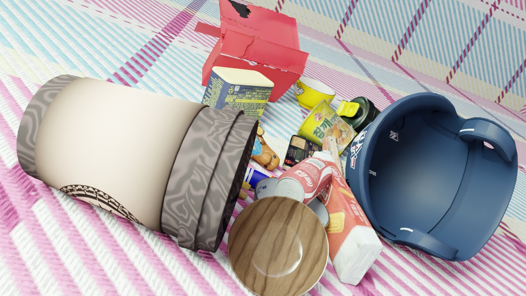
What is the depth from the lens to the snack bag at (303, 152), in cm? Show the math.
Edge pixels: (282, 167), (321, 146)
True size across the line of sight ≈ 8.9 cm
Apparent size = √((321 - 282)² + (167 - 146)²) = 44 px
Focal length ≈ 380 px
Depth = focal length · true size / apparent size = 380 · 8.9 / 44 = 76.9 cm
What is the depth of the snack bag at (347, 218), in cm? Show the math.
Edge pixels: (313, 153), (365, 274)
True size across the line of sight ≈ 19.9 cm
Apparent size = √((365 - 313)² + (274 - 153)²) = 132 px
Depth = focal length · true size / apparent size = 380 · 19.9 / 132 = 57.3 cm
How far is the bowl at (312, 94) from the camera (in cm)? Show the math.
Edge pixels: (294, 84), (330, 102)
True size across the line of sight ≈ 11.5 cm
Apparent size = √((330 - 294)² + (102 - 84)²) = 40 px
Depth = focal length · true size / apparent size = 380 · 11.5 / 40 = 109.2 cm
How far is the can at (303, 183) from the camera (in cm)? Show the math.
Edge pixels: (282, 196), (326, 161)
True size across the line of sight ≈ 8.0 cm
Apparent size = √((326 - 282)² + (196 - 161)²) = 56 px
Depth = focal length · true size / apparent size = 380 · 8.0 / 56 = 54.3 cm
